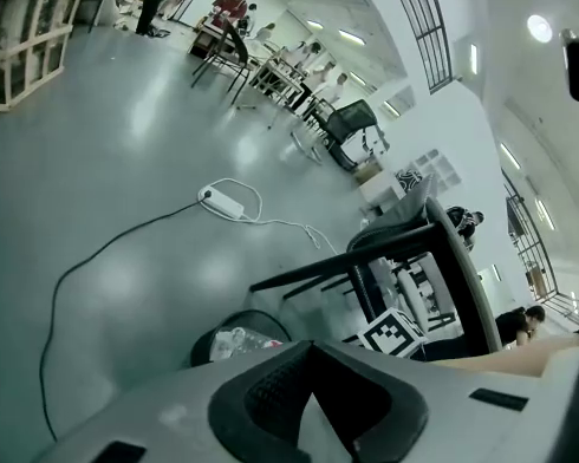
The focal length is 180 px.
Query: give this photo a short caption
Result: tilted view of a busy workroom
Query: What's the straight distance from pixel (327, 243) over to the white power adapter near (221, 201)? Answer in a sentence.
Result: My estimate is 2.9 ft.
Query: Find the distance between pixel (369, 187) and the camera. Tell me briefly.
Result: Depth: 11.6 ft.
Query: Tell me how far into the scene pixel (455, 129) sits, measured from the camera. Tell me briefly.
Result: Roughly 8.8 ft.
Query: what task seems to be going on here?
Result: it's not clear what the gripper is doing, since it isn't holding anything obvious, but people in the background seem to be working at tables.
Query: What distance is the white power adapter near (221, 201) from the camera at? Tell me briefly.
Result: About 2.8 ft.
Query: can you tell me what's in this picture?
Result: it's a tilted, wide-angle view of a bright workshop-like room with a grey floor, a white power strip or adapter with cords, some chairs, a small bin and people at tables in the background.
